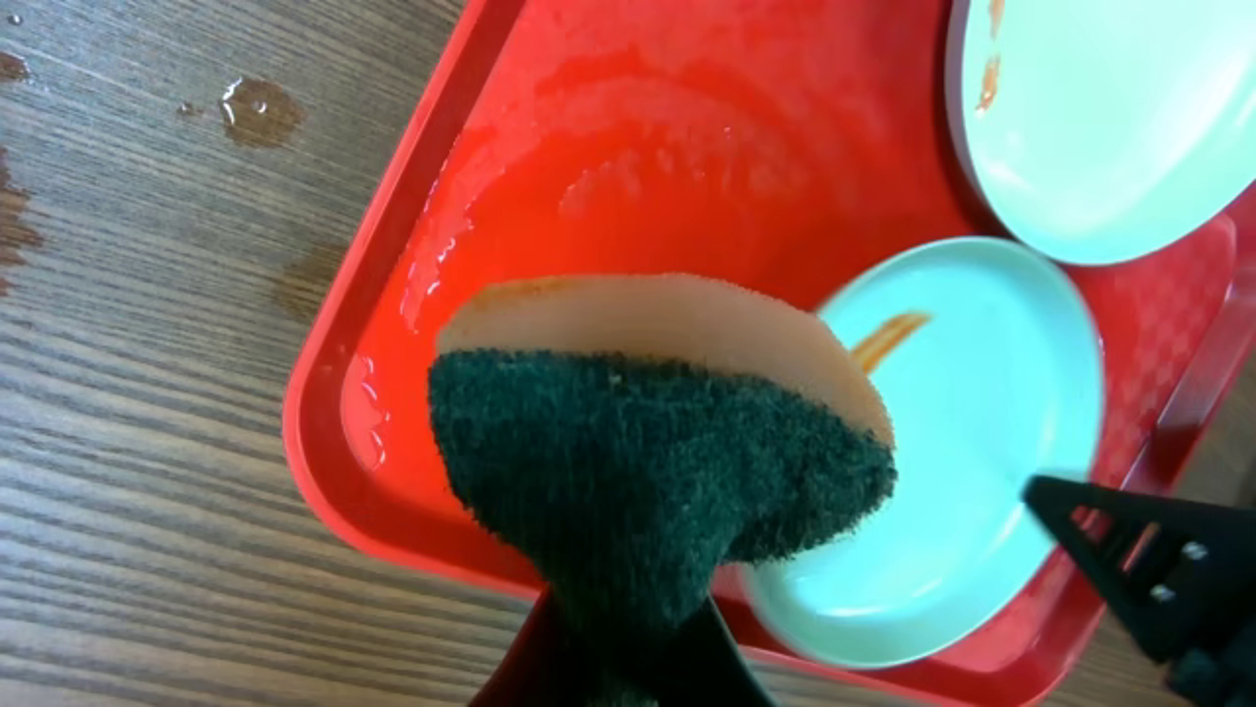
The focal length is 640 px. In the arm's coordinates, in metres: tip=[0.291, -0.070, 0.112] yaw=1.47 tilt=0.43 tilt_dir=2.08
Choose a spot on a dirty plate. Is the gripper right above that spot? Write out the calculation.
Dirty plate: at (988, 381)
Going straight down, the gripper lands at: (493, 380)
Error right in the image: about 0.218 m
Error up in the image: about -0.017 m
Image right, in the arm's axes = (cos(yaw), sin(yaw)) = (cos(1.47), sin(1.47)) = (0.101, 0.995)
Image up, in the arm's axes = (-sin(yaw), cos(yaw)) = (-0.995, 0.101)
Move = error right * image right + error up * image up = 0.218 * (0.101, 0.995) + (-0.017) * (-0.995, 0.101) = (0.039, 0.215) m
Target = tip + move = (0.291, -0.070) + (0.039, 0.215) = (0.330, 0.145) m
Length of the move = sqrt(0.039^2 + 0.215^2) = 0.219 m
Lined up (within 0.02 m)? 0.219 >= 0.02, so no
